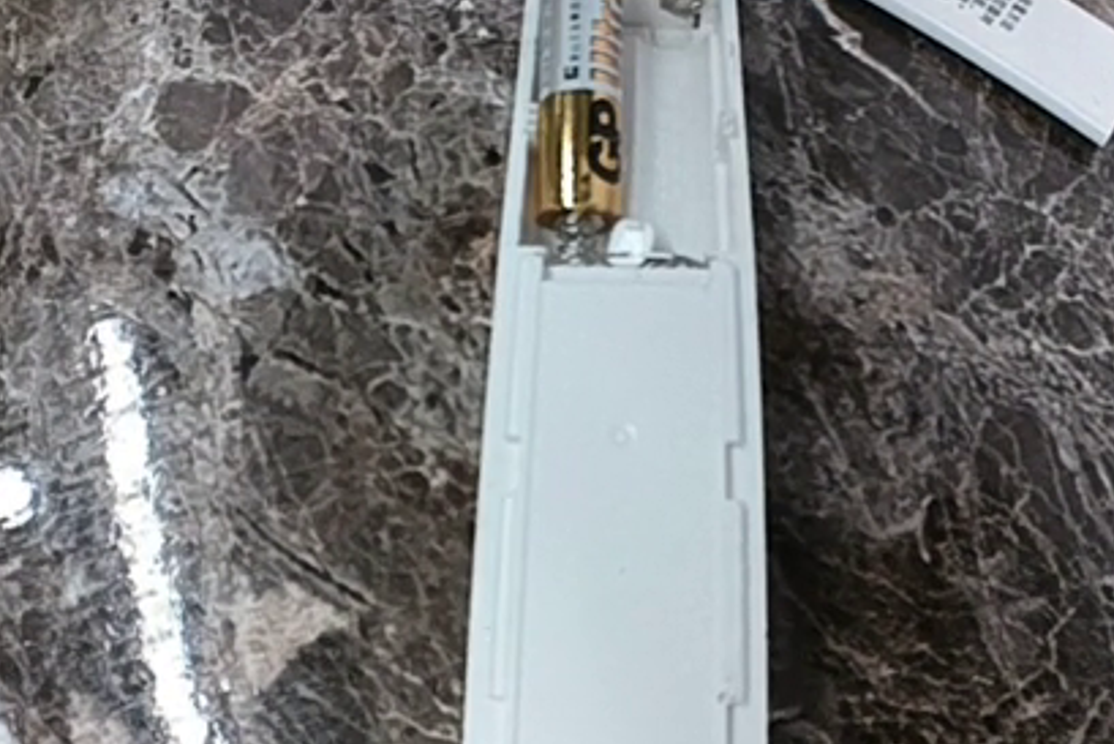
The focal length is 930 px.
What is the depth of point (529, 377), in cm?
9.7
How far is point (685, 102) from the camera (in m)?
0.12
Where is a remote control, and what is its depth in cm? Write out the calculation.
Pixel: (622, 532)
Opposite edges: (480, 470), (764, 470)
Size in pixels = 764 - 480 = 284 px
Actual size ~ 2.9 cm
Depth = focal length * actual size / size in pixels = 930 * 2.9 / 284 = 9.5 cm
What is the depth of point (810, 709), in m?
0.11
